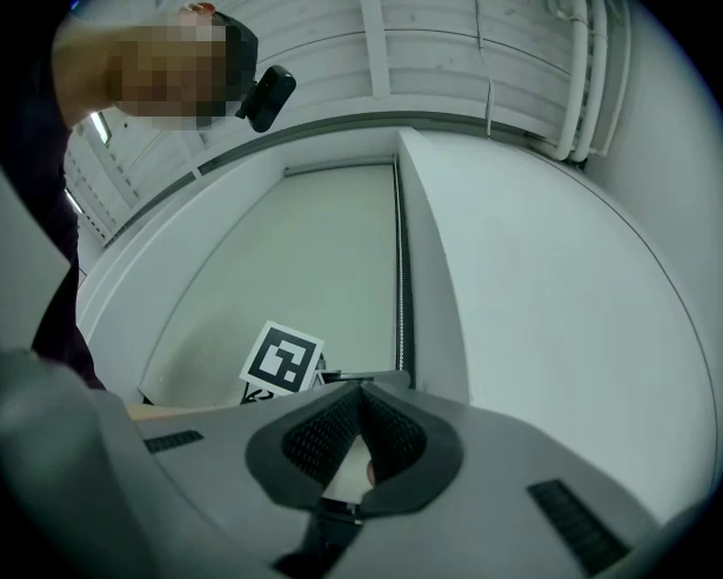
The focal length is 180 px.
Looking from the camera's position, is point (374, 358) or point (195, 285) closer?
point (374, 358)

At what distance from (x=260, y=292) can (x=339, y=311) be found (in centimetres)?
26.8

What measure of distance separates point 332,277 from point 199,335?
1.526ft

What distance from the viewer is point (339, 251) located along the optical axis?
571 millimetres

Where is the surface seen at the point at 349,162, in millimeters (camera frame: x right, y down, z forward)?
(-73, -810, 996)

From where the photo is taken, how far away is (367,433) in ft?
0.304

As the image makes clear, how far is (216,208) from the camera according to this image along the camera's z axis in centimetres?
61.5

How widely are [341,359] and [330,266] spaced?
28.2cm

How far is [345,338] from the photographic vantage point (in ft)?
1.319

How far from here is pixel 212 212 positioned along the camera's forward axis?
0.595 metres

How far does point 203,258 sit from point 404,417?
88.4 cm

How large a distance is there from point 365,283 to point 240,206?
785 mm

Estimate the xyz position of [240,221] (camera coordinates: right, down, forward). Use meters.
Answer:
(-0.613, -0.344, 0.765)

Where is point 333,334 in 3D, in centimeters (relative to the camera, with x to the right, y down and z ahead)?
(-6.6, 10.7, 40.9)

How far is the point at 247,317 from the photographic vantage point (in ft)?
1.497

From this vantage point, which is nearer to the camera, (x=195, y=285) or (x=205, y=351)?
(x=205, y=351)

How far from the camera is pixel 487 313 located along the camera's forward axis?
0.125 metres

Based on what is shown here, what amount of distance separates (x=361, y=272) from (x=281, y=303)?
0.804ft

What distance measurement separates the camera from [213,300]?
50.5cm

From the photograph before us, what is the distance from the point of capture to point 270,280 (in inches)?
20.78

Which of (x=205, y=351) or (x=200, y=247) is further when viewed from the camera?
(x=200, y=247)
